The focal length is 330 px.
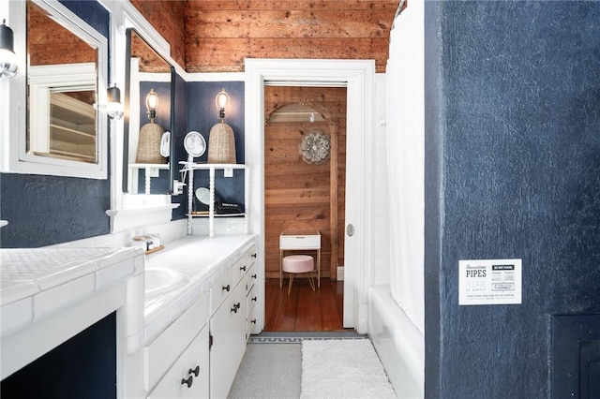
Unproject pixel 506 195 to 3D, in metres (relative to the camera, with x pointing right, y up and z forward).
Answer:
(0.58, 0.01, 0.92)

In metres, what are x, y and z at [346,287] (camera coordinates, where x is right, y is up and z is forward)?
(0.42, -0.80, 2.96)

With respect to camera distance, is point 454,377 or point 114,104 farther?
point 114,104

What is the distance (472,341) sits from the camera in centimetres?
92

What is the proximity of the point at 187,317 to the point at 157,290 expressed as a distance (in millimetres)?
188

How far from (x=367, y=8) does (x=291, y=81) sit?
906 millimetres

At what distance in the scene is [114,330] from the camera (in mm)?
680

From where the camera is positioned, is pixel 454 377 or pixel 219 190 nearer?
pixel 454 377

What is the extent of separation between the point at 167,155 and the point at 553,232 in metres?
2.22

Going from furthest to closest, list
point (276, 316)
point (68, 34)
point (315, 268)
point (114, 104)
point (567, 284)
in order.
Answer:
1. point (315, 268)
2. point (276, 316)
3. point (114, 104)
4. point (68, 34)
5. point (567, 284)

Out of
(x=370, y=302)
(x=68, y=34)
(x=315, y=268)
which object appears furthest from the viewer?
(x=315, y=268)

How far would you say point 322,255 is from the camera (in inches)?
184

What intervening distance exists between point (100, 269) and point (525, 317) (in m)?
1.07

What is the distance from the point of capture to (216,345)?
161cm

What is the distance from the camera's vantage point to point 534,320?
919 millimetres

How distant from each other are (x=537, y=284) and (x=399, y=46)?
5.10ft

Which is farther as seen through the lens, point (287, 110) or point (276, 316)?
point (287, 110)

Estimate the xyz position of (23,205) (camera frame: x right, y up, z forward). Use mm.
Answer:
(-971, -21, 1144)

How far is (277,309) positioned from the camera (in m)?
3.48

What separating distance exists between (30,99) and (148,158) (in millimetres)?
941

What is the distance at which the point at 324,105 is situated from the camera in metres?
4.42

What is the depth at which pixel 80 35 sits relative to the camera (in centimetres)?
139

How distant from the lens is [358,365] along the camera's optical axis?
7.59 ft
